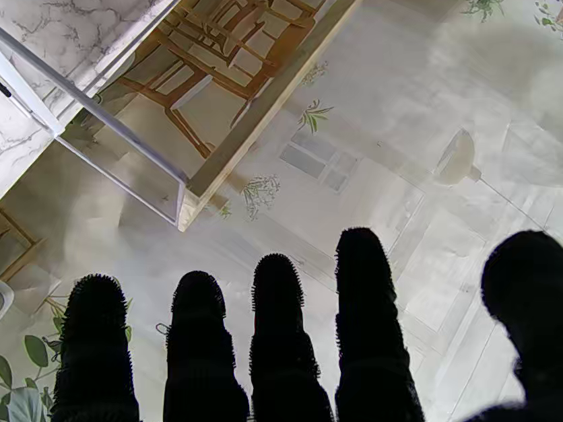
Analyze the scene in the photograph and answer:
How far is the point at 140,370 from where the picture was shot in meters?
0.65

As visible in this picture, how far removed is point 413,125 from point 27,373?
2.740ft

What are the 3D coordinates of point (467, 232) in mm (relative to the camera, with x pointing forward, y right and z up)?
(742, 379, -43)

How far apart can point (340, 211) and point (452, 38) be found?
0.49 meters

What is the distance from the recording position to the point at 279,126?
0.79 m

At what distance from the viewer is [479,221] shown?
75.0cm

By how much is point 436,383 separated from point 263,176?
518 millimetres

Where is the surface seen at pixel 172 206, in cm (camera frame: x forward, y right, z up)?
(73.0, -21.5, 0.9)

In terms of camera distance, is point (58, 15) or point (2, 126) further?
point (2, 126)

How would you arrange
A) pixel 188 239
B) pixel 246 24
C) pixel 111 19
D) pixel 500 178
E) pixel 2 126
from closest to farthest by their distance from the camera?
pixel 2 126 < pixel 111 19 < pixel 188 239 < pixel 500 178 < pixel 246 24

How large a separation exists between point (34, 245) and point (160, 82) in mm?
402

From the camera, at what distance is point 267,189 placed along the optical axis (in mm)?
747

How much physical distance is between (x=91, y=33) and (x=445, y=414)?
810 millimetres

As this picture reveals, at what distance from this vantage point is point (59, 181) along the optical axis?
2.239ft

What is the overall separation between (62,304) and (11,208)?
194 mm

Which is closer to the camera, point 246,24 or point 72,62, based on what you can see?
point 72,62

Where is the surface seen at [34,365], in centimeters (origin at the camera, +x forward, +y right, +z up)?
(60.5, -40.1, -25.0)

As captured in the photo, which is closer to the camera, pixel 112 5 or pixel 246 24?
pixel 112 5

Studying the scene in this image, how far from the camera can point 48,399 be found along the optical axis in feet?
1.98

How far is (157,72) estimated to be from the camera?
2.604 feet

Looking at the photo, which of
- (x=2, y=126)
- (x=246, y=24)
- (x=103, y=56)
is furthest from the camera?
(x=246, y=24)

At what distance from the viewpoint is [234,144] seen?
0.15 meters

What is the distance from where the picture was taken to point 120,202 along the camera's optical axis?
70.8 cm
